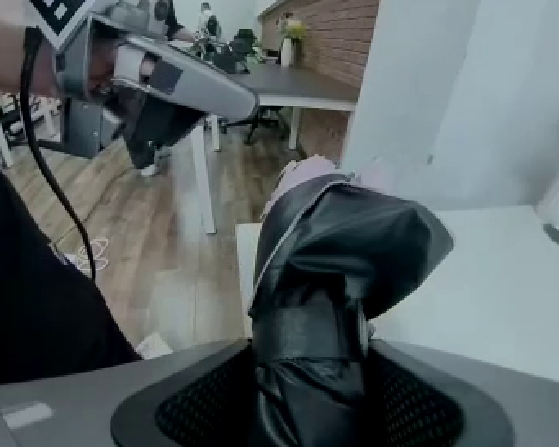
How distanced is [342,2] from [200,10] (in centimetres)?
423.5

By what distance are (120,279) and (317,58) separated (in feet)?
6.051

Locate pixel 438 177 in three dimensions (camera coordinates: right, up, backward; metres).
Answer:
(0.376, 0.109, -0.508)

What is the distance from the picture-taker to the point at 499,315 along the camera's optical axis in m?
0.173

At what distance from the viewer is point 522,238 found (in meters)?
0.267

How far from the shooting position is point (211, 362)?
0.280ft

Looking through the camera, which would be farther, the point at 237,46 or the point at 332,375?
the point at 237,46

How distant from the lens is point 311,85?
1155 millimetres

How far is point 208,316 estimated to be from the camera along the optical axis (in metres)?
0.971

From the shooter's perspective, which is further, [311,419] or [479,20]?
[479,20]

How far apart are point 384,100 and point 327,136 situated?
995 mm

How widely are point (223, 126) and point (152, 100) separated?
8.473 ft

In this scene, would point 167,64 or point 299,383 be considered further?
point 167,64

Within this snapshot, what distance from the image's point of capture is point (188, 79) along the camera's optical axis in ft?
0.492

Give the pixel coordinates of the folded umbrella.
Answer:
[332, 280]

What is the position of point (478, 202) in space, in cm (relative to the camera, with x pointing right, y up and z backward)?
(50.6, 5.4, -51.4)

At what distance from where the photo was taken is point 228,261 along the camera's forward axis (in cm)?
120.4

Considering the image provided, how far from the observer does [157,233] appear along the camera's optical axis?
131.2cm
